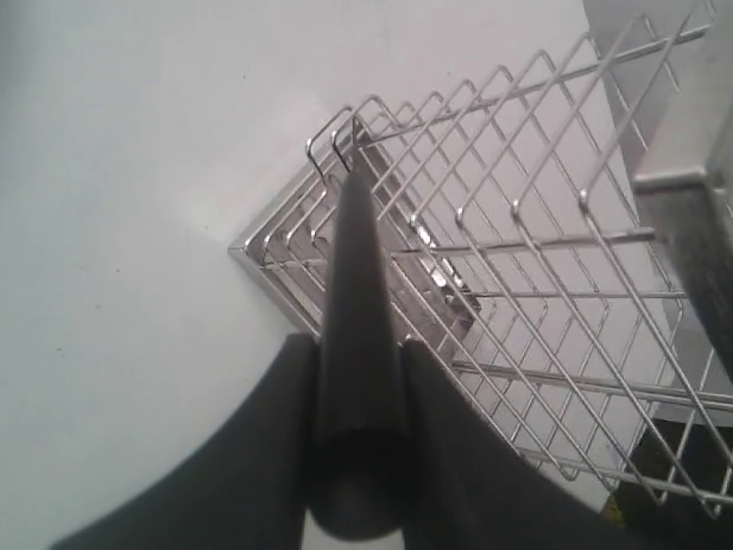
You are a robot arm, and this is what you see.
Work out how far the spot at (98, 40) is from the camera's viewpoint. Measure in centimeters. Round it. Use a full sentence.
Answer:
The spot at (98, 40) appears at a camera distance of 24 centimeters.
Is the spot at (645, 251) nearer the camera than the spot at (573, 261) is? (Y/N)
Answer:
N.
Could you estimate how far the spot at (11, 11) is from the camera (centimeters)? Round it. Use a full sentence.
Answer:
From where the picture was taken, the spot at (11, 11) is about 22 centimeters away.
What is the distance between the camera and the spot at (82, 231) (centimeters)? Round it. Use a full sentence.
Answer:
From the viewpoint of this photo, the spot at (82, 231) is 24 centimeters away.
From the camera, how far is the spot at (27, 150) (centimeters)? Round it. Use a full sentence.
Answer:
From the look of it, the spot at (27, 150) is 22 centimeters from the camera.
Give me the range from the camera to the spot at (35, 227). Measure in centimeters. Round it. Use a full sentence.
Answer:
The camera is separated from the spot at (35, 227) by 23 centimeters.
